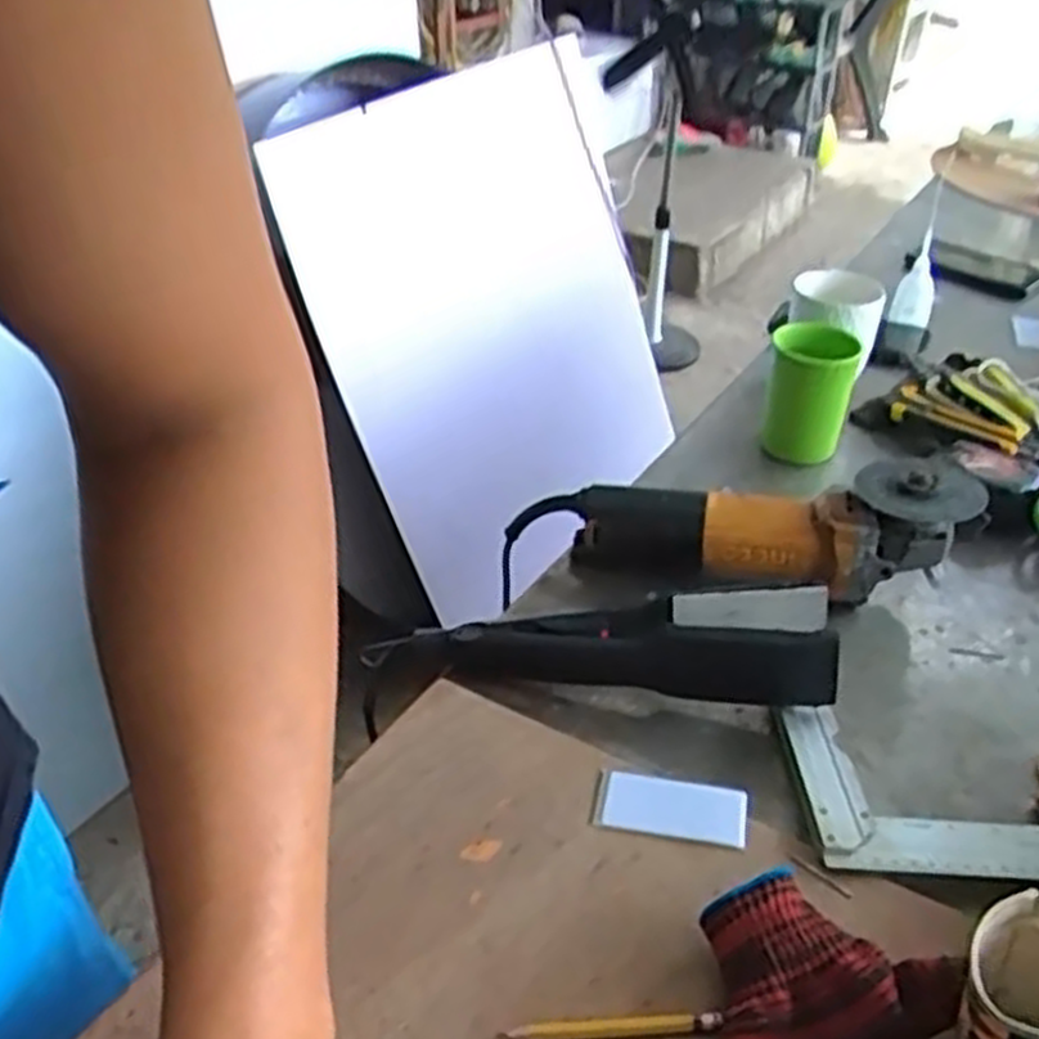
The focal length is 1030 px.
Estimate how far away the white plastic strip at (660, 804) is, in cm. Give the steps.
Opposite edges: (597, 797), (747, 821)
True size ≈ 8.4 cm
Size in pixels = √((747 − 597)² + (821 − 797)²) = 152 px
Distance from the camera = focal length × true size / size in pixels = 1030 × 8.4 / 152 = 56.9 cm
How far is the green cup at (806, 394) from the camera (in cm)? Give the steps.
Opposite edges: (819, 321), (803, 466)
True size ≈ 12.4 cm
Size in pixels = √((819 − 803)² + (466 − 321)²) = 146 px
Distance from the camera = focal length × true size / size in pixels = 1030 × 12.4 / 146 = 87.5 cm
